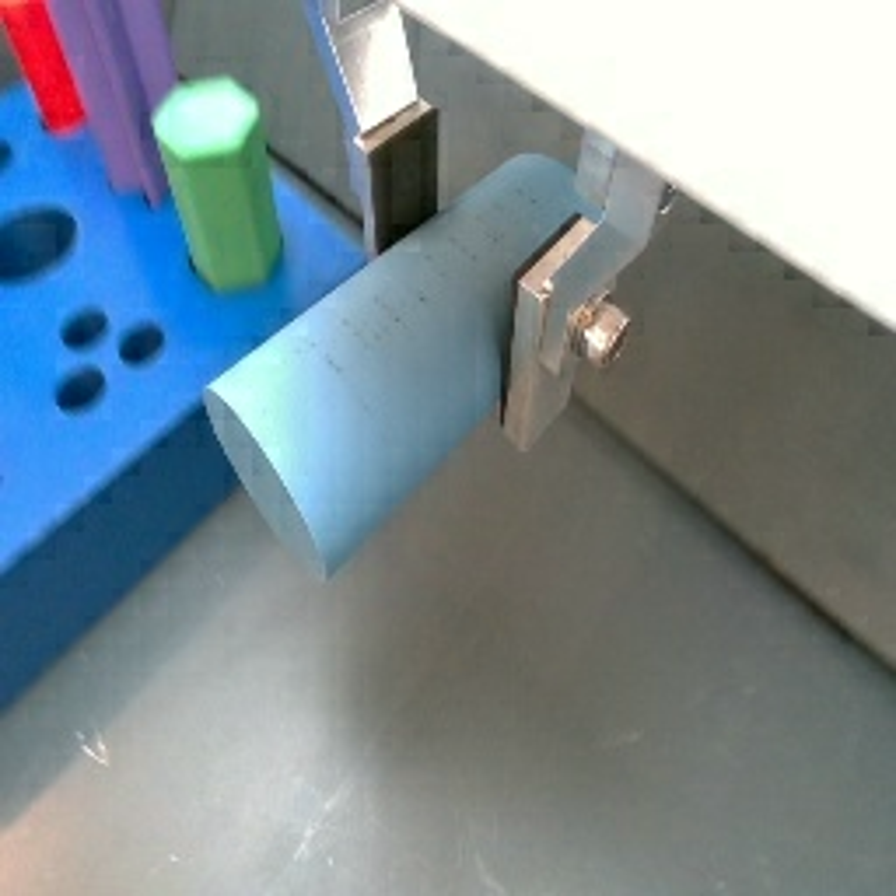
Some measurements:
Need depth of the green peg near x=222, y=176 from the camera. The estimated depth of the green peg near x=222, y=176 from the camera is 0.21 metres.
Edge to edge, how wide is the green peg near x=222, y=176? To grasp the green peg near x=222, y=176, the gripper must open about 0.04 metres.
